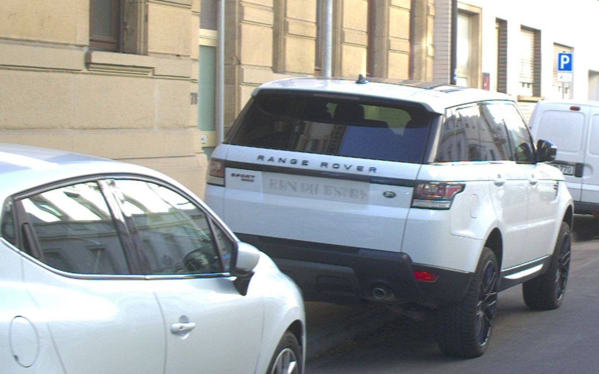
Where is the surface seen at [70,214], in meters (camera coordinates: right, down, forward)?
(-0.84, 0.10, 5.77)

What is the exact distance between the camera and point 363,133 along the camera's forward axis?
10153 mm

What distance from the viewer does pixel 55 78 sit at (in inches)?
485

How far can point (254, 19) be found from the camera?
17.0 m

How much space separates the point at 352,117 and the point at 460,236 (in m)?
1.05

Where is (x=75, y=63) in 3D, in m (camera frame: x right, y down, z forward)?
(-1.79, -0.98, 12.58)

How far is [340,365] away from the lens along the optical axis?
34.7ft

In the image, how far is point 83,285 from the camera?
560 cm

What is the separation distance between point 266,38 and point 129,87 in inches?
160

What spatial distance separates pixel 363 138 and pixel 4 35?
10.2 feet

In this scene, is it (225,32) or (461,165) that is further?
(225,32)

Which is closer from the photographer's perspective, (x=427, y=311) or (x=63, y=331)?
(x=63, y=331)

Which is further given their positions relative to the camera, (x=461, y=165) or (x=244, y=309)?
(x=461, y=165)

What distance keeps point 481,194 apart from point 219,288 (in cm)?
402

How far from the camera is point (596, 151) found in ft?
67.9

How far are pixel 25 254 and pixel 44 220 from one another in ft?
1.60

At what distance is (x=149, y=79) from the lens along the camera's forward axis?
1398 centimetres

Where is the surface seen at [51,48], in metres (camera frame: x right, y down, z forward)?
(-1.94, -1.08, 12.28)

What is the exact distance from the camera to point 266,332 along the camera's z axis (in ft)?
23.2

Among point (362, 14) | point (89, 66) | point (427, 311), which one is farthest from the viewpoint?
point (362, 14)

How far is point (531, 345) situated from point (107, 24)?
502 cm

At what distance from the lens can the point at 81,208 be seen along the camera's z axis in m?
5.79

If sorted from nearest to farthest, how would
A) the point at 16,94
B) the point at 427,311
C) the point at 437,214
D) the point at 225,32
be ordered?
the point at 437,214, the point at 427,311, the point at 16,94, the point at 225,32
